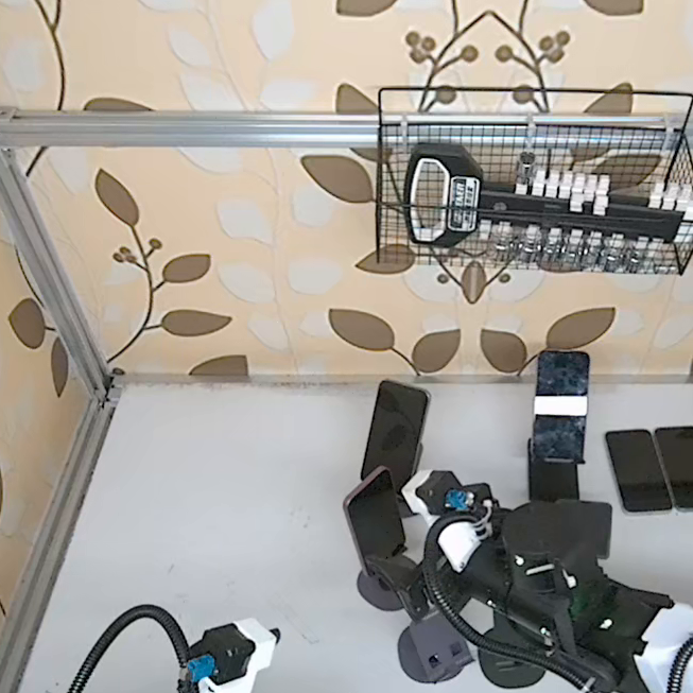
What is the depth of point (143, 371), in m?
1.270
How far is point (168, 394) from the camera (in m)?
1.224
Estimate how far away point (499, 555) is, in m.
0.701
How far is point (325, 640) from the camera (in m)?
0.956
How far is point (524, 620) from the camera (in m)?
0.668
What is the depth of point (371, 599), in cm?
98.8
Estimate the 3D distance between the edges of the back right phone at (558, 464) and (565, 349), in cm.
15.4
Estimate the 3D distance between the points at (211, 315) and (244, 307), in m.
0.054
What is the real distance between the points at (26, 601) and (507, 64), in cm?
91.0
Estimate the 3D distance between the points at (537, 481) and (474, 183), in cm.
43.3
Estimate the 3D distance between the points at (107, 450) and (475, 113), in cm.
70.8
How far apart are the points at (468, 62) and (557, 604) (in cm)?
63.3
